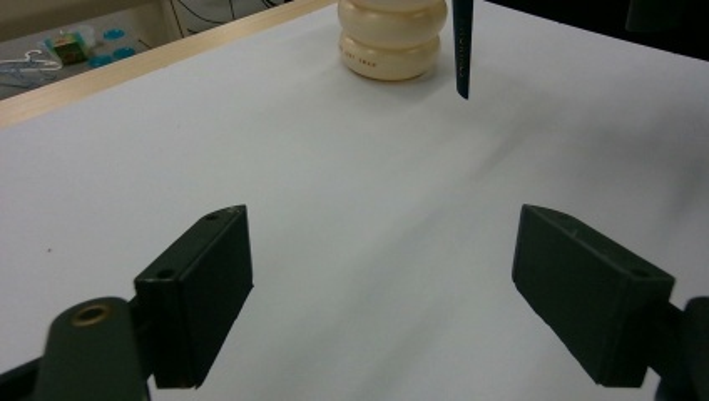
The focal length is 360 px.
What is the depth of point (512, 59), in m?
0.39
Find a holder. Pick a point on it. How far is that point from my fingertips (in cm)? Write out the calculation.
Where the fingertips would meet: pixel (385, 224), depth ≈ 11.4 cm
Holder: pixel (392, 37), depth ≈ 31.8 cm
Ahead = object depth − fingertip depth = 31.8 − 11.4 = 20.4 cm
Right of the fingertips ≈ 2.4 cm
Down from the fingertips ≈ -15.1 cm
Total distance = √(ahead² + right² + down²) = √(20.4² + 2.4² + (-15.1)²) = 25.5 cm
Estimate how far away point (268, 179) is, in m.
0.27
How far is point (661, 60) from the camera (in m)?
0.39
